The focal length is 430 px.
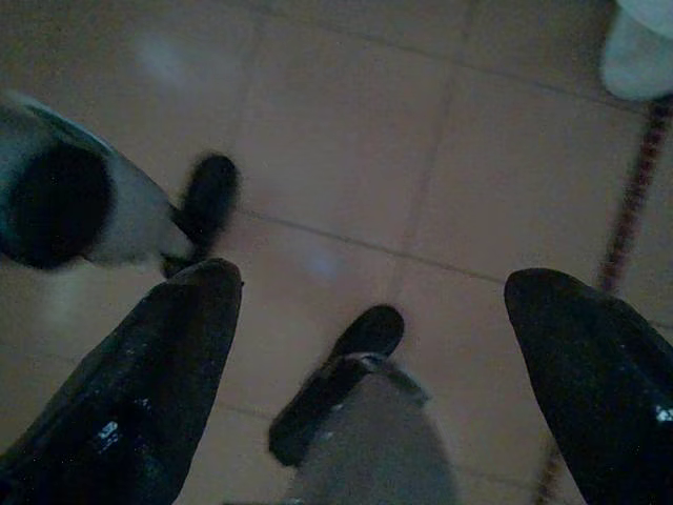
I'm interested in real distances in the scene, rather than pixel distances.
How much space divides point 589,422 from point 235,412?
63.4 centimetres

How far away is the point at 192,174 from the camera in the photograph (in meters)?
0.614

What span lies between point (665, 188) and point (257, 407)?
2.249ft

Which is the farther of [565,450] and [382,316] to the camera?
[382,316]

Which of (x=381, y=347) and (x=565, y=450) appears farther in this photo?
(x=381, y=347)

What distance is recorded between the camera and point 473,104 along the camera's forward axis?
61.6 centimetres

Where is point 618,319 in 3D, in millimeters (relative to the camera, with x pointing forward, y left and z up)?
(70, -48, -12)

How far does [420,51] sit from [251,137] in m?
0.276

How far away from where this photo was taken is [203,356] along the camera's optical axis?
0.251 ft

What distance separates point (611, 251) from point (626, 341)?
664mm

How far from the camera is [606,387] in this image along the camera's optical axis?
0.215 ft

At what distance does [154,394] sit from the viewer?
0.197ft

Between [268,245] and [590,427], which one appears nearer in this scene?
[590,427]

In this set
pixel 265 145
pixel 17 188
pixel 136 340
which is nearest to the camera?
pixel 136 340

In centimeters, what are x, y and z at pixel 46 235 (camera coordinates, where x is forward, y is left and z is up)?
(24.1, 16.6, 0.7)

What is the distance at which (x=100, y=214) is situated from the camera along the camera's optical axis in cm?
27.3

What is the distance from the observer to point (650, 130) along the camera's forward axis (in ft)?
2.012

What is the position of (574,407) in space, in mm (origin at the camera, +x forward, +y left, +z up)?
(74, -42, -28)

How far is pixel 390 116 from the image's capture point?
2.022 ft

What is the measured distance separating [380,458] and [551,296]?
0.387 feet

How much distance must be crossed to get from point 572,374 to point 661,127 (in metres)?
0.719

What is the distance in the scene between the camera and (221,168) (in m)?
0.613

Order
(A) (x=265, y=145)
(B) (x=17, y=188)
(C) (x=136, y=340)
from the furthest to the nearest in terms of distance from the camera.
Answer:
(A) (x=265, y=145) → (B) (x=17, y=188) → (C) (x=136, y=340)
